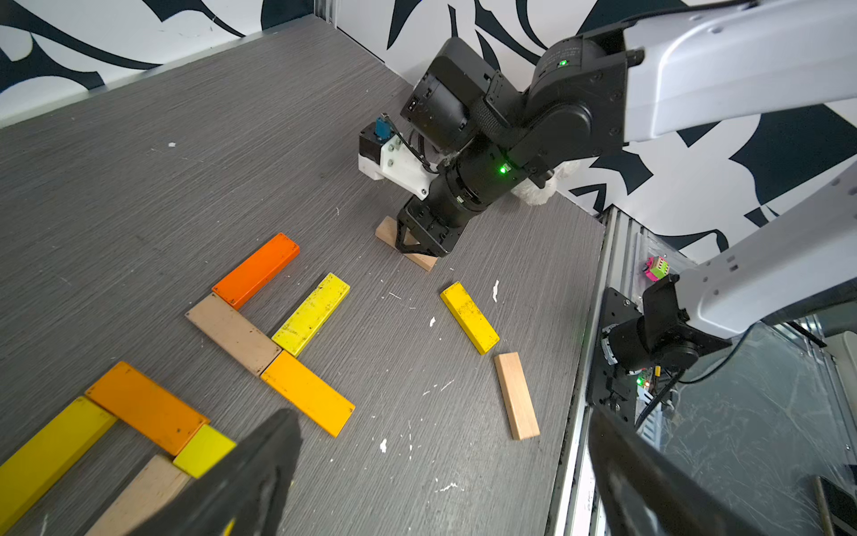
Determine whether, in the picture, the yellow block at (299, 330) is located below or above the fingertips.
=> Above
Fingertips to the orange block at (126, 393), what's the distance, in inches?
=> ~11.9 in
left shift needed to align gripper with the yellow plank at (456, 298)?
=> No
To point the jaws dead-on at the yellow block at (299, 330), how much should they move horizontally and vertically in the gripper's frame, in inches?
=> Left by 5.7 in, down by 4.6 in
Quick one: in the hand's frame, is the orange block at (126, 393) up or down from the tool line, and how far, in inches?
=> Down by 4.6 in
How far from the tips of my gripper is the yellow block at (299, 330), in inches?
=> ~10.4 in
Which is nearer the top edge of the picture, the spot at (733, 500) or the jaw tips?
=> The jaw tips
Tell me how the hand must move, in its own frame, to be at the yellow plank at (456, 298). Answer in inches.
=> Right by 1.1 in, down by 5.4 in, forward by 10.6 in
